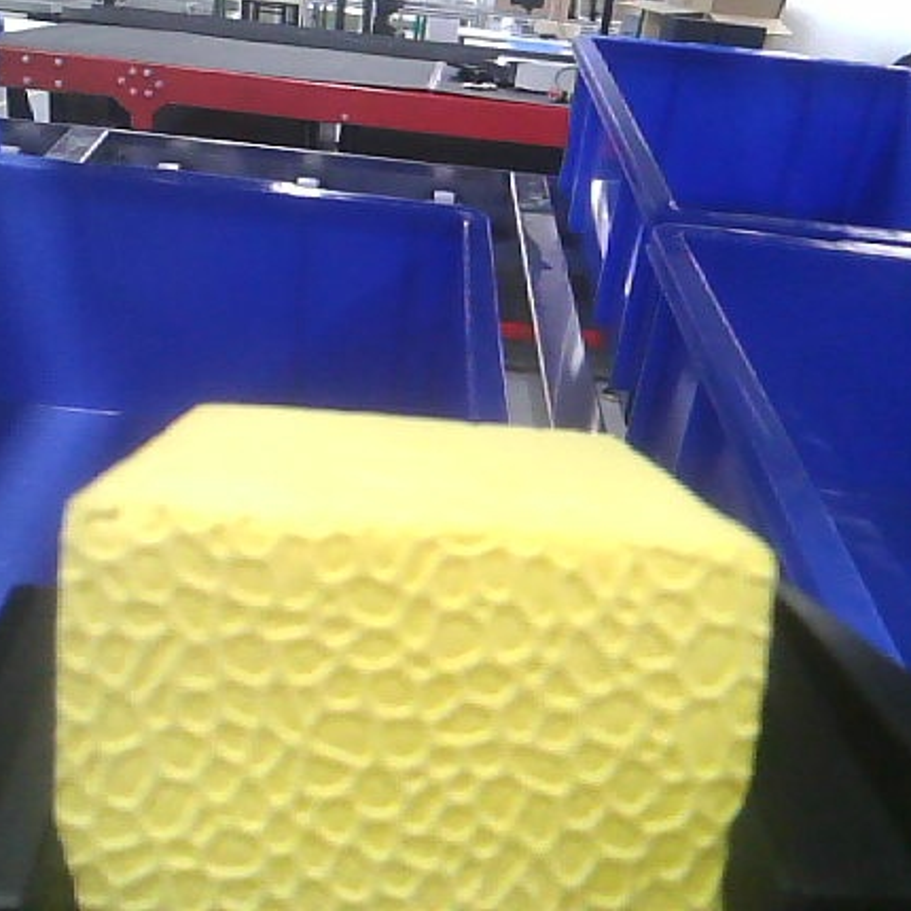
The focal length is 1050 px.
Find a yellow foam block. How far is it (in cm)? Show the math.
Location: (388, 662)
Opposite edges: (60, 656), (764, 669)
Apparent size = √((764 − 60)² + (669 − 656)²) = 704 px
True size ≈ 5.7 cm
Depth = focal length × true size / apparent size = 1050 × 5.7 / 704 = 8.5 cm
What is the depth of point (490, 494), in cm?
8.7
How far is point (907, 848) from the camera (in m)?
0.08
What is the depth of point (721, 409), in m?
0.44
